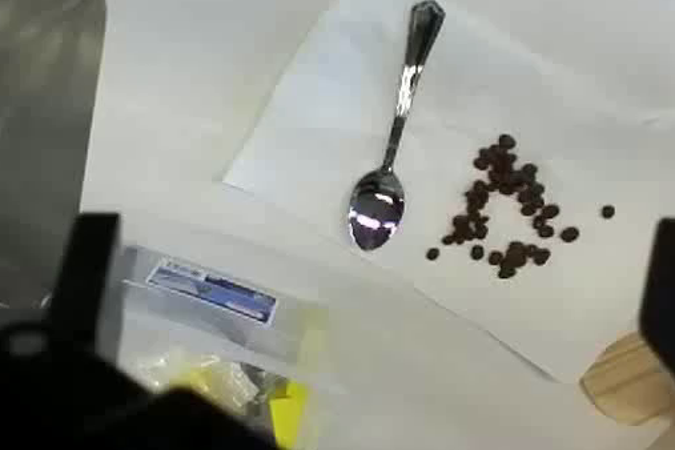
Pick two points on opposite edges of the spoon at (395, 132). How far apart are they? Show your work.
True span ≈ 17.1 cm
Edges: (366, 249), (428, 1)
Span in the image = √((428 - 366)² + (249 - 1)²) = 256 px
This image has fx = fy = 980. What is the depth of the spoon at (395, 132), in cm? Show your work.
Distance = focal length · true span / span in the image = 980 · 17.1 / 256 = 65.5 cm
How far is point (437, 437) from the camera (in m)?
0.719
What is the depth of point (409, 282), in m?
0.666
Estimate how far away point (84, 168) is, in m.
0.698
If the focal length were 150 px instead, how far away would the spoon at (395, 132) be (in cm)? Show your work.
Distance = focal length · true span / span in the image = 150 · 17.1 / 256 = 10.0 cm
